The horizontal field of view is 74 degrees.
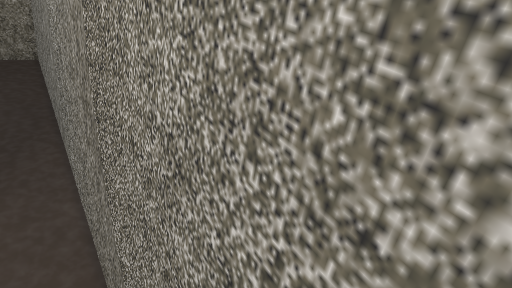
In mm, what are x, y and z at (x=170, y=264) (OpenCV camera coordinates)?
(-126, 178, 502)

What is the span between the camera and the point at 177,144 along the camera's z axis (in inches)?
16.19

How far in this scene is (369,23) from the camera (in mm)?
167

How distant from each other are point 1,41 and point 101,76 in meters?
2.77

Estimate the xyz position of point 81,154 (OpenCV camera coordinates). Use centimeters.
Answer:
(-64.1, 3.9, 125.3)

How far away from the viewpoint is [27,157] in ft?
5.61

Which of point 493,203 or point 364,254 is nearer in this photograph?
point 493,203

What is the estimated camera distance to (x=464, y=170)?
0.458 feet

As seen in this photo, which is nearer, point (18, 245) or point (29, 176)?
point (18, 245)

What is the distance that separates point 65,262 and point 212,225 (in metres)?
1.10

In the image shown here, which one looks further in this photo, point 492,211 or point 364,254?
point 364,254

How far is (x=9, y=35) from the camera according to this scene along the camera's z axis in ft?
9.17

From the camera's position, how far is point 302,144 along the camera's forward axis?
0.22 m

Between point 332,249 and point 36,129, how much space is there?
2186mm

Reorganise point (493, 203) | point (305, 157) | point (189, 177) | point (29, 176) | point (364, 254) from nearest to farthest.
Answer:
point (493, 203), point (364, 254), point (305, 157), point (189, 177), point (29, 176)

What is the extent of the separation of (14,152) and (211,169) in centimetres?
182.1

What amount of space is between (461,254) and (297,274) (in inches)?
4.88

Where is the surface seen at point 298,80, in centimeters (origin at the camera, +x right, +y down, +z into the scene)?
(2.7, -4.0, 21.6)

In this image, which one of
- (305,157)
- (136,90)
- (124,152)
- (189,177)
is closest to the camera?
(305,157)

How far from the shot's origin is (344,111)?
18.8cm

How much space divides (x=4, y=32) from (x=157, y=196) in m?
3.11

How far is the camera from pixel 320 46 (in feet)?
0.65

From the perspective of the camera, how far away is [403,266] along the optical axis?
17.0cm
